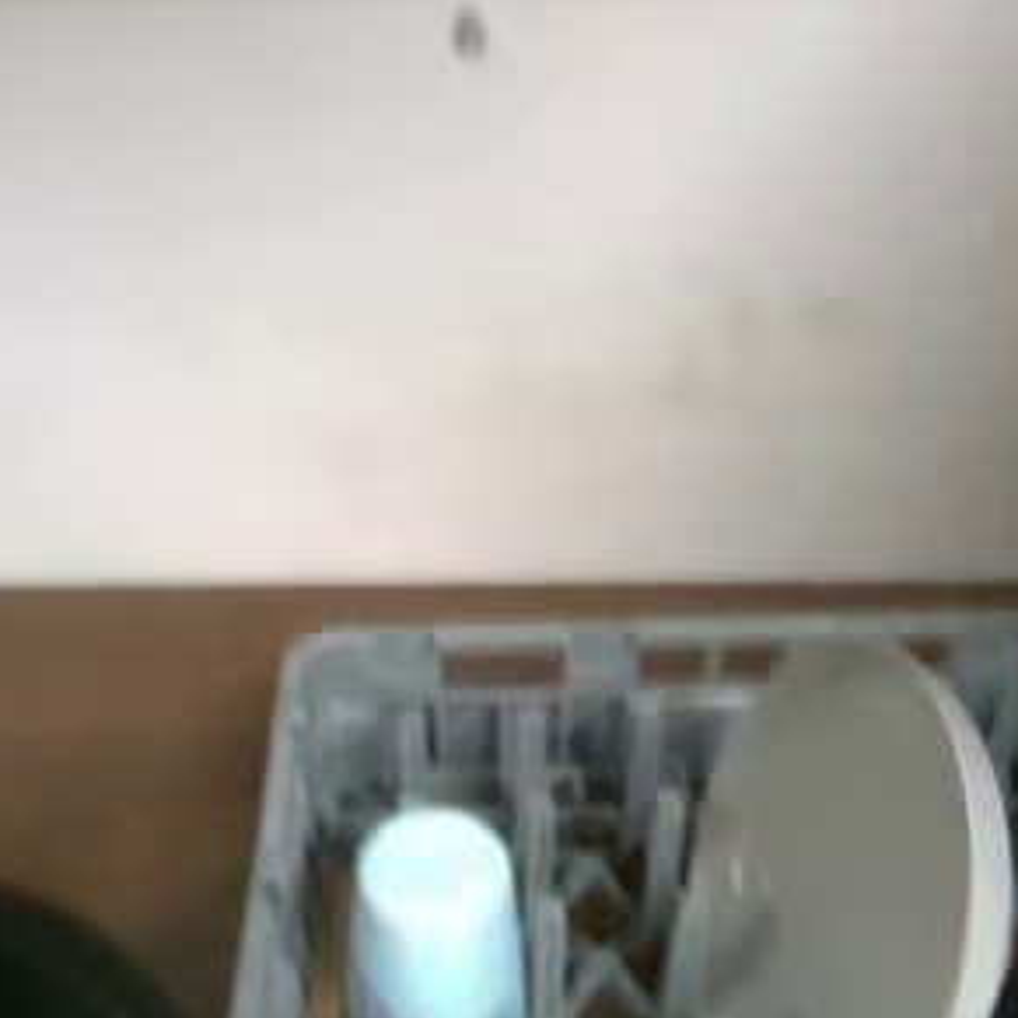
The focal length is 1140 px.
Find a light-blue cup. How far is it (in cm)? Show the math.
Position in the image: (439, 963)
Edge pixels: (351, 941), (519, 941)
Span in pixels = 519 - 351 = 168 px
Real span ≈ 6.2 cm
Distance from the camera = focal length × real span / span in pixels = 1140 × 6.2 / 168 = 42.1 cm
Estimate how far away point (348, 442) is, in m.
0.682
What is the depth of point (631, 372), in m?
0.647
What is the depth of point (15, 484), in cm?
70.9
